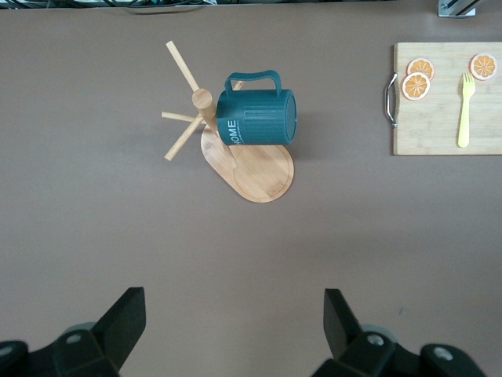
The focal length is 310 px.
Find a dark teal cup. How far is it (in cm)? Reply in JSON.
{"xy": [256, 117], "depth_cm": 39.9}
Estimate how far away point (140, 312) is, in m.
0.148
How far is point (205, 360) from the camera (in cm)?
67.6
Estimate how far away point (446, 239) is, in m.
0.678
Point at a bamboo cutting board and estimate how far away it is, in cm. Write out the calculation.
Pixel: (426, 129)
Edge pixels: (447, 42), (447, 154)
Span in pixels = 154 - 42 = 112 px
Real span ~ 23.7 cm
Distance = focal length * real span / span in pixels = 310 * 23.7 / 112 = 65.6 cm
